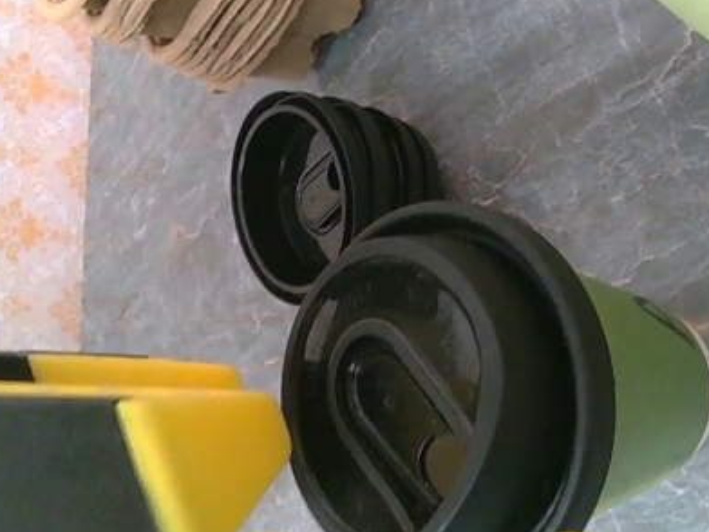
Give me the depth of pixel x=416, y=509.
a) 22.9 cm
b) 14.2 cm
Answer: b
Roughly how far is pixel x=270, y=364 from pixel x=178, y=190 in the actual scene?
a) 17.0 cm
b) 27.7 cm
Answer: a
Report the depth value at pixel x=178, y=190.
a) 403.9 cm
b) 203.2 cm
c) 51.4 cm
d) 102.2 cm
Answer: c
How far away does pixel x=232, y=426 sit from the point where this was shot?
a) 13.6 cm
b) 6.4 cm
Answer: a
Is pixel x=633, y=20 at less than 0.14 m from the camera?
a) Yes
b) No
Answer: b
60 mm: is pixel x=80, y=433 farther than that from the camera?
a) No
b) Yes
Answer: b
